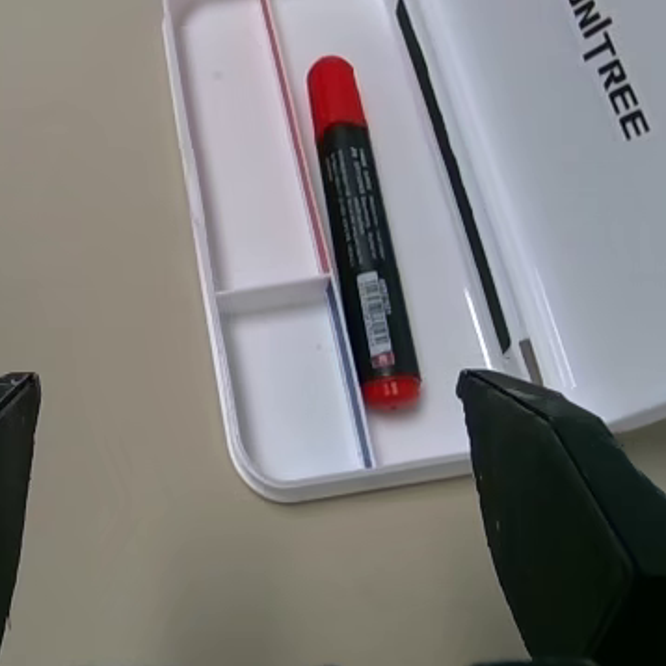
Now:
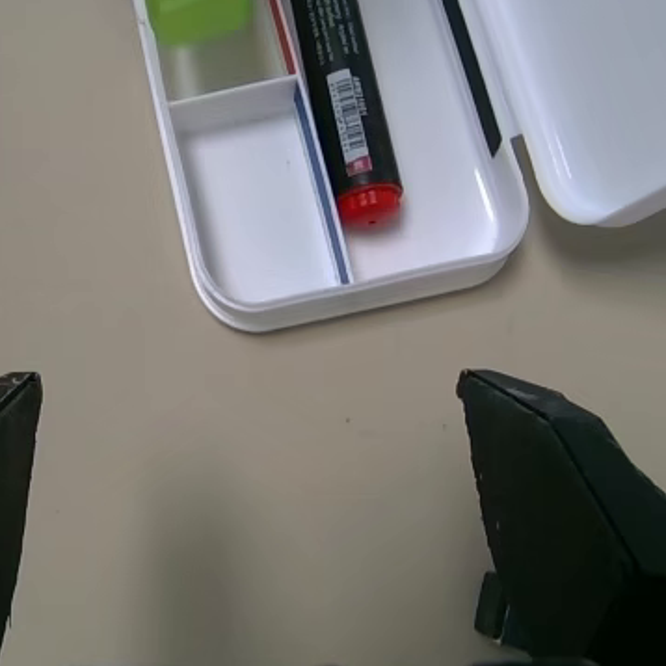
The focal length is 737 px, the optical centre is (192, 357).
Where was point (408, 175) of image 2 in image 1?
[427, 367]
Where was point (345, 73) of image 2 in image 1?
[372, 275]
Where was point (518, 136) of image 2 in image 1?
[525, 340]
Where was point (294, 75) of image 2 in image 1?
[328, 273]
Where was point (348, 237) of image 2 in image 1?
[372, 422]
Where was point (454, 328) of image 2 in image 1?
[467, 510]
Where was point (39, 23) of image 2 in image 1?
[104, 209]
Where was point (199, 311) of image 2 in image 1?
[233, 478]
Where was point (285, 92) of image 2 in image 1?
[319, 285]
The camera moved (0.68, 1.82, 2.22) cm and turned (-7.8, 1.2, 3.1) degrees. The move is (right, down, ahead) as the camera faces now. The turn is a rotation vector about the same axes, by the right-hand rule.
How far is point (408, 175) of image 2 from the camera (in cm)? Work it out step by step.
Same point in image 1: (427, 367)
Lens distortion: small
With the camera's turn undone = (427, 367) rotated by (7.8, -1.2, -3.1) degrees = (410, 254)
Parallax in y = 254 − 175 = 79 px
Pixels from centre = 254 − 357 = -103 px
Depth = (focal length × move down − pixels from centre × move ahead) / parallax = (737 × 1.82 − (-103) × 2.22) / 79 = (1341.34 − (-228.66)) / 79 = 1570 / 79 = 19.9 cm
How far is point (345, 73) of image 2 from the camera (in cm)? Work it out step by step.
Same point in image 1: (372, 275)
Lens distortion: small
With the camera's turn undone = (372, 275) rotated by (7.8, -1.2, -3.1) degrees = (353, 162)
Parallax in y = 162 − 73 = 89 px
Pixels from centre = 162 − 357 = -195 px
Depth = (focal length × move down − pixels from centre × move ahead) / parallax = (737 × 1.82 − (-195) × 2.22) / 89 = (1341.34 − (-432.9)) / 89 = 1774.24 / 89 = 19.9 cm
